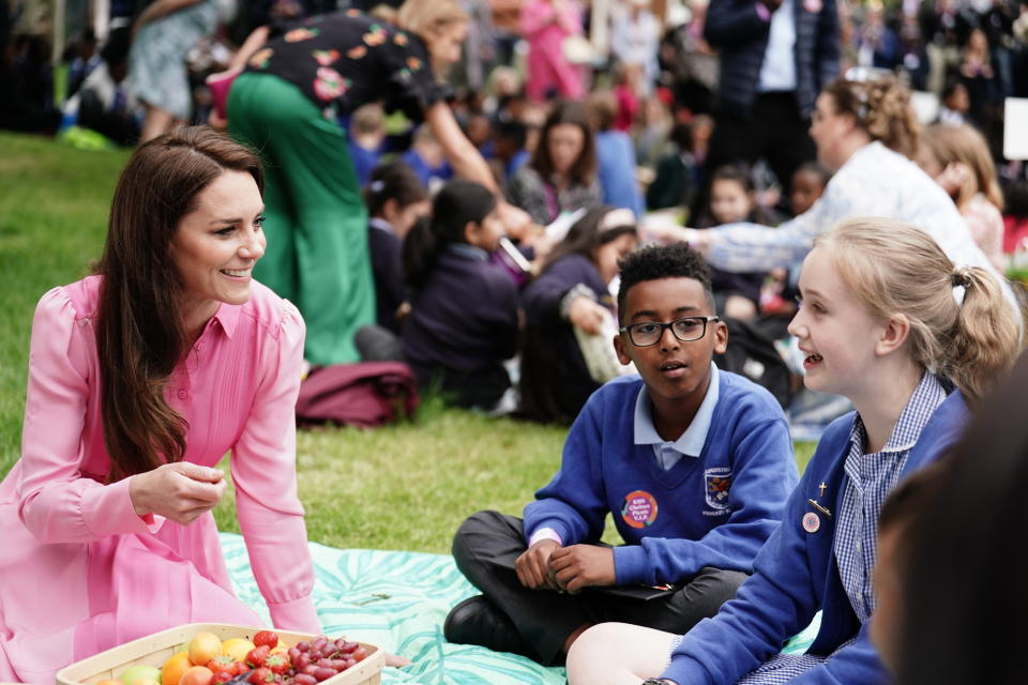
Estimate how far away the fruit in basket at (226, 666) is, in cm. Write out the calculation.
Edges: (209, 662), (244, 673)
True span ≈ 6.3 cm
Span in pixels = √((244 - 209)² + (673 - 662)²) = 37 px
Focal length ≈ 1280 px
Depth = focal length · true span / span in pixels = 1280 · 6.3 / 37 = 217.9 cm
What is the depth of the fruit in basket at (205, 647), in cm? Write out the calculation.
Edges: (187, 649), (222, 649)
True span ≈ 6.3 cm
Span in pixels = 222 - 187 = 35 px
Depth = focal length · true span / span in pixels = 1280 · 6.3 / 35 = 230.4 cm
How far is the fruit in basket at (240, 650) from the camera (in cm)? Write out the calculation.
Edges: (222, 648), (254, 648)
True span ≈ 5.8 cm
Span in pixels = 254 - 222 = 32 px
Depth = focal length · true span / span in pixels = 1280 · 5.8 / 32 = 232.0 cm
